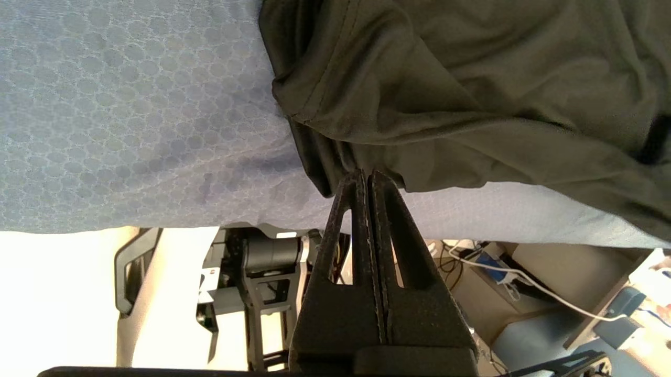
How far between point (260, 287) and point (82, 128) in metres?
0.653

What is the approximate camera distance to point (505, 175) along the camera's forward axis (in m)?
0.275

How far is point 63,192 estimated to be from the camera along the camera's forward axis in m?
0.159

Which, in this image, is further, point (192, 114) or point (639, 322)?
point (639, 322)

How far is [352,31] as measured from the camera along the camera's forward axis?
0.143m

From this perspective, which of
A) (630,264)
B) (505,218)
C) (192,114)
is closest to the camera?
(192,114)

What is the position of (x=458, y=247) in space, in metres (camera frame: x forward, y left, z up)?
(1.473, -0.534, -0.239)

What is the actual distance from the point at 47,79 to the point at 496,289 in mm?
1549

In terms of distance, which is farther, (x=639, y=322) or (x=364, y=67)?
(x=639, y=322)

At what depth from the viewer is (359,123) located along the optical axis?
0.163 metres

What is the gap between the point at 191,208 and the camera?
0.652ft

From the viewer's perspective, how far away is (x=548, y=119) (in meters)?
0.257

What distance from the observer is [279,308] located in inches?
29.76

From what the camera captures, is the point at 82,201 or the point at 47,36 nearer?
the point at 47,36

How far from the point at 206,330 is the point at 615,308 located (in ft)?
4.431

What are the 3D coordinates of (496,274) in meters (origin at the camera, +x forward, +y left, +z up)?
(1.429, -0.676, -0.345)

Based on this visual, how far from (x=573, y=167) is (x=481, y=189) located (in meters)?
0.073

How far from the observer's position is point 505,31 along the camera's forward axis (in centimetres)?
20.6

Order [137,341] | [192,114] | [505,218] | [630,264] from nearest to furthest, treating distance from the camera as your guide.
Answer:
[192,114] → [505,218] → [137,341] → [630,264]

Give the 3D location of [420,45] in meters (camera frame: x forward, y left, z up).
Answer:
(0.162, -0.041, 0.070)

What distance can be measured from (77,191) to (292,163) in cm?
10.4

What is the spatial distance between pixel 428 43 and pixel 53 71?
0.553ft

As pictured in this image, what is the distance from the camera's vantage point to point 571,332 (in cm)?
124.6
